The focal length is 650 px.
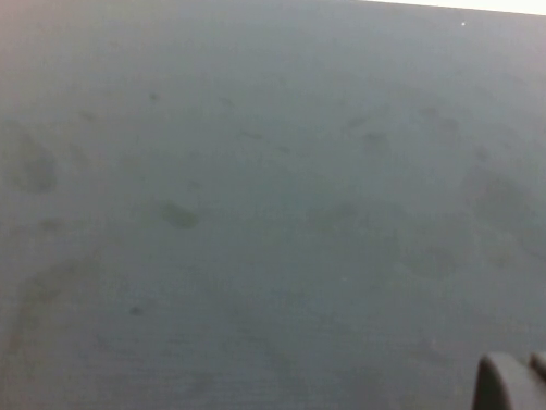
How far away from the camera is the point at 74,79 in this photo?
1.178 feet

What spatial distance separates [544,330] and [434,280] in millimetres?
51

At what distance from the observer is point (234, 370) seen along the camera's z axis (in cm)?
24.6

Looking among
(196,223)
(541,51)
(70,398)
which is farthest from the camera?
(541,51)

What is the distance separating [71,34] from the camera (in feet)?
1.287

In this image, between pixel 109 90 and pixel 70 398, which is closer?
pixel 70 398

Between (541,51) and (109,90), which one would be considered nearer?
(109,90)

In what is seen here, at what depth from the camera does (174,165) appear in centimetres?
32.4

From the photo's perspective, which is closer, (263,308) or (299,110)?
(263,308)

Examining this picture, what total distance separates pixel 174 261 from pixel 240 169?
74 millimetres

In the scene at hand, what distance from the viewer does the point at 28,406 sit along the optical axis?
0.221m

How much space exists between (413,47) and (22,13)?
10.32 inches

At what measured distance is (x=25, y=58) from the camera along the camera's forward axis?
363 millimetres

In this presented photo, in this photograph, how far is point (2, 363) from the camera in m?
0.229

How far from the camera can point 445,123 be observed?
0.404 metres

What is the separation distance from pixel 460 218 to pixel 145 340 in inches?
6.97

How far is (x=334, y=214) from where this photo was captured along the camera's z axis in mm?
321

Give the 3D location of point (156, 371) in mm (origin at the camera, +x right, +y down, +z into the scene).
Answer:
(-43, 61, 239)

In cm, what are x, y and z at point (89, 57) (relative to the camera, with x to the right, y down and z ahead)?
(-10.6, -8.6, 37.9)

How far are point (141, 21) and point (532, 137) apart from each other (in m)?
0.256

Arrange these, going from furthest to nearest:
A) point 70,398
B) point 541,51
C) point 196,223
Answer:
point 541,51 > point 196,223 > point 70,398

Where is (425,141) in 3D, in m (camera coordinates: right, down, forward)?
(0.089, -0.037, 0.385)

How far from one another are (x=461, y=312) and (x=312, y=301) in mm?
67
